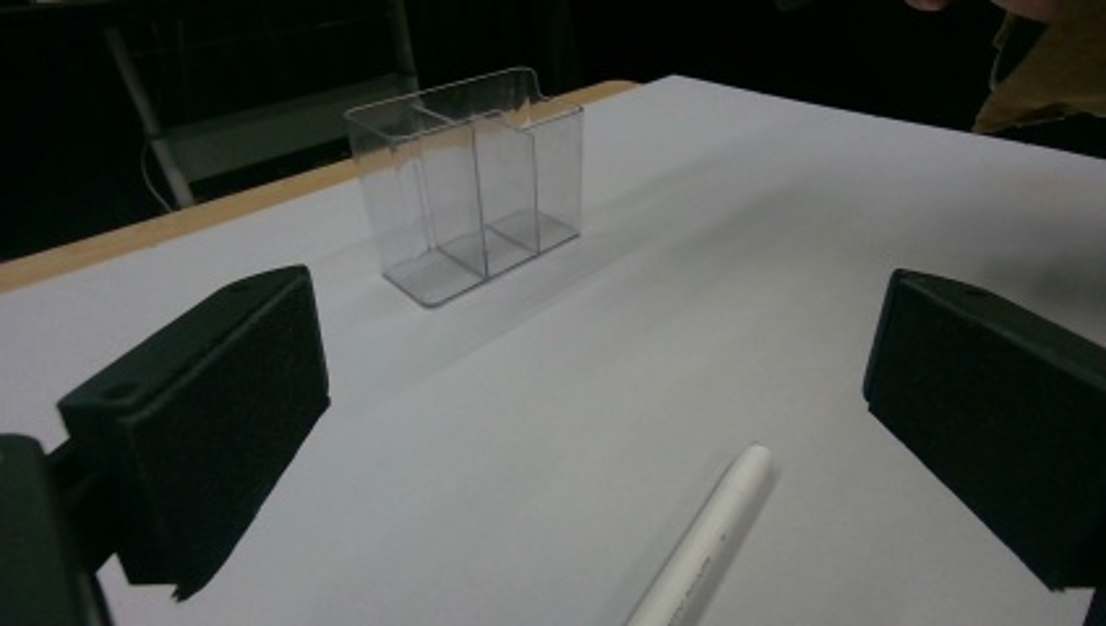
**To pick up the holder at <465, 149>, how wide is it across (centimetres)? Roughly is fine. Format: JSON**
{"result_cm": 13}

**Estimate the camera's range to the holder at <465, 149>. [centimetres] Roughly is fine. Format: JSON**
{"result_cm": 30}

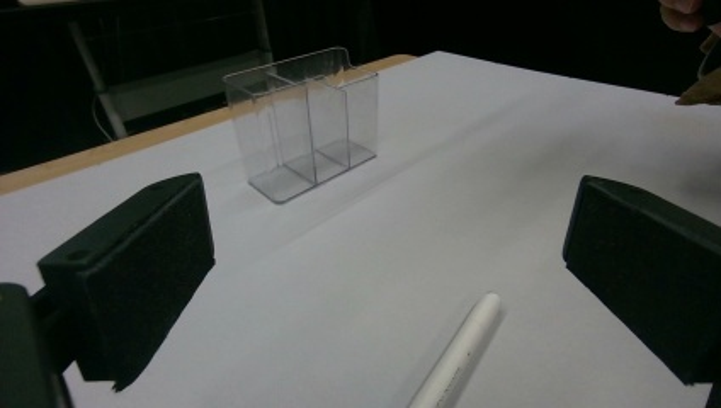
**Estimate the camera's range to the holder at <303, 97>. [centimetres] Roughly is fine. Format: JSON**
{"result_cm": 30}

